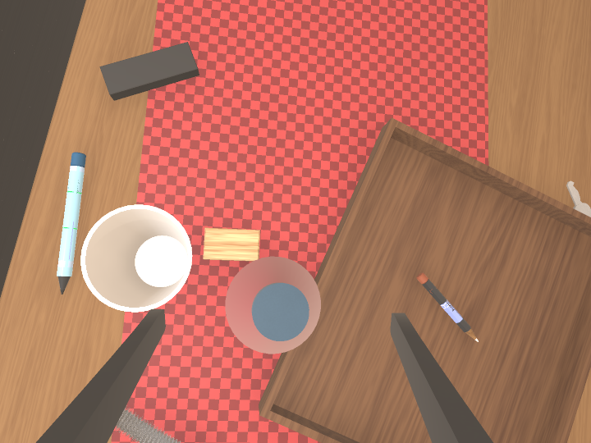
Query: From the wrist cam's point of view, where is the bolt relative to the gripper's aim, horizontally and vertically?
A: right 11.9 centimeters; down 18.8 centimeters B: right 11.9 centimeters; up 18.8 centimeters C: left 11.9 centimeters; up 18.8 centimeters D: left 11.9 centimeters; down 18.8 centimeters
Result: D
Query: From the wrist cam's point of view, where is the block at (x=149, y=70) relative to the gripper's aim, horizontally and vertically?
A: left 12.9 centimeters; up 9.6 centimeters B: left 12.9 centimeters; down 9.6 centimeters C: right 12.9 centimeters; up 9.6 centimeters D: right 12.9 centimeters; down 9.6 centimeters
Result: A
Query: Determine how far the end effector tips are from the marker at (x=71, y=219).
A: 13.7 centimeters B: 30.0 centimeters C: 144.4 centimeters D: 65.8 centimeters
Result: B
